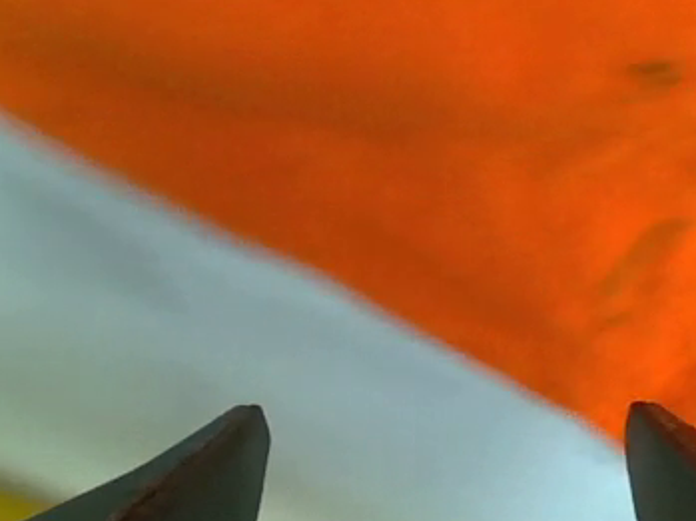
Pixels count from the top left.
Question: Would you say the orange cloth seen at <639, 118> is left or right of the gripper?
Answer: Right.

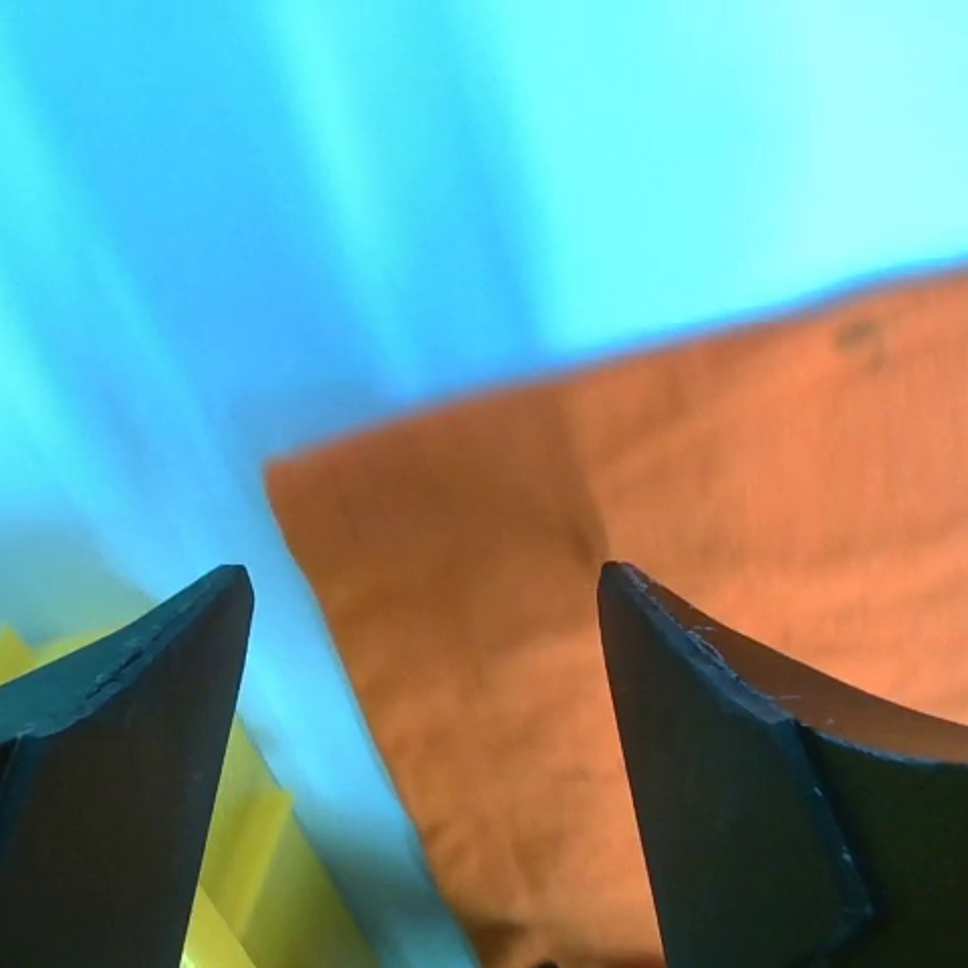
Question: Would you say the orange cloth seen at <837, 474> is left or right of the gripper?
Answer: Right.

